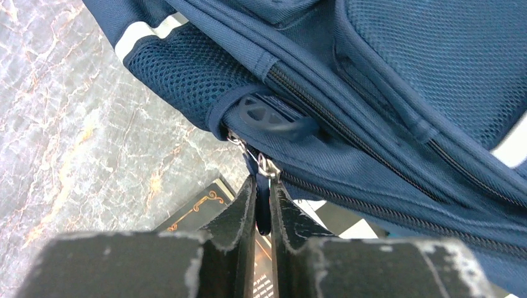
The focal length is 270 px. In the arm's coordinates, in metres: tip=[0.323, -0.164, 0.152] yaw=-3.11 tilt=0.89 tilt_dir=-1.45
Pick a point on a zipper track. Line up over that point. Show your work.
Zipper track: pixel (277, 76)
Going straight down, the gripper lands at: (279, 167)
Gap right in the image: about 0.009 m
Gap up in the image: about 0.053 m
Image right, in the arm's axes = (cos(yaw), sin(yaw)) = (cos(-3.11), sin(-3.11)) = (-1.000, -0.032)
Image up, in the arm's axes = (-sin(yaw), cos(yaw)) = (0.032, -1.000)
Move = gap right * image right + gap up * image up = 0.009 * (-1.000, -0.032) + 0.053 * (0.032, -1.000) = (-0.007, -0.053) m
Target = tip + move = (0.323, -0.164) + (-0.007, -0.053) = (0.316, -0.217) m
Distance to move = sqrt((-0.007)^2 + (-0.053)^2) = 0.053 m
Lined up already (within 0.02 m)? 0.053 >= 0.02, so no
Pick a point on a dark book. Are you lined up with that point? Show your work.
Dark book: pixel (207, 204)
Going straight down, the gripper lands at: (279, 167)
Gap right in the image: about -0.074 m
Gap up in the image: about -0.038 m
Image right, in the arm's axes = (cos(yaw), sin(yaw)) = (cos(-3.11), sin(-3.11)) = (-1.000, -0.032)
Image up, in the arm's axes = (-sin(yaw), cos(yaw)) = (0.032, -1.000)
Move = gap right * image right + gap up * image up = -0.074 * (-1.000, -0.032) + (-0.038) * (0.032, -1.000) = (0.073, 0.040) m
Target = tip + move = (0.323, -0.164) + (0.073, 0.040) = (0.396, -0.124) m
Distance to move = sqrt(0.073^2 + 0.040^2) = 0.083 m
Lined up (within 0.02 m)? 0.083 >= 0.02, so no
